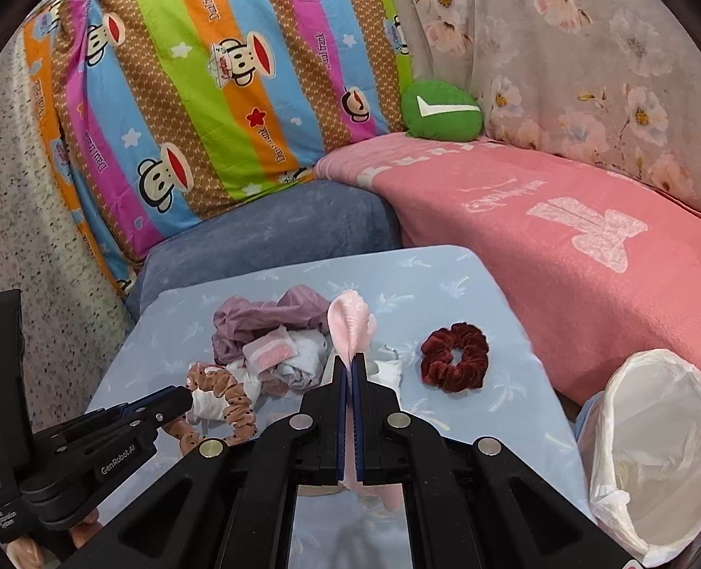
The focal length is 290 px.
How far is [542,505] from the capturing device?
1.61 inches

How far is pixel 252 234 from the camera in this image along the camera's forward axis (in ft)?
2.369

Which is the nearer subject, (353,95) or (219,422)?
(219,422)

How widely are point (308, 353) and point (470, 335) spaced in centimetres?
17.0

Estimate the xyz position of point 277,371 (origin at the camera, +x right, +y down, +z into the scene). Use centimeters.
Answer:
(-7.6, 9.0, 28.3)

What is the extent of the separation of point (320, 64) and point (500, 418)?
3.562ft

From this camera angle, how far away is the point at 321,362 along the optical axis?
289 mm

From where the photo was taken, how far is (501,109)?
863 millimetres

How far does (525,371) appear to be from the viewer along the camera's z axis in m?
0.256

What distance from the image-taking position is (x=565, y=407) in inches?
14.99

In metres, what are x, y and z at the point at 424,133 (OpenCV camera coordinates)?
(0.311, -0.642, 1.065)

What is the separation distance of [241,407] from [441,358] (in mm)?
194

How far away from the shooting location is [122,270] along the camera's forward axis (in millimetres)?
790

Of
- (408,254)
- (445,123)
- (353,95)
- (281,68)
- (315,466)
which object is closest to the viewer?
(315,466)

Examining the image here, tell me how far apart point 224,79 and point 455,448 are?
1015 millimetres

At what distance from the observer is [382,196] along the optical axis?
75.3 centimetres

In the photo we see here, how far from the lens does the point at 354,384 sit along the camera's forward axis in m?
0.100

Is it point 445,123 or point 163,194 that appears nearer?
point 163,194

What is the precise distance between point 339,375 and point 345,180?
87.1cm

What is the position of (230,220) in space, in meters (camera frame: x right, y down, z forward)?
(-0.396, -0.213, 0.873)

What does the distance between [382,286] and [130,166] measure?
33.40 inches

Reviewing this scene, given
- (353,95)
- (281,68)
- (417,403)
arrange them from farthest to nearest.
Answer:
(353,95) → (281,68) → (417,403)

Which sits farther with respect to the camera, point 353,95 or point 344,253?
point 353,95
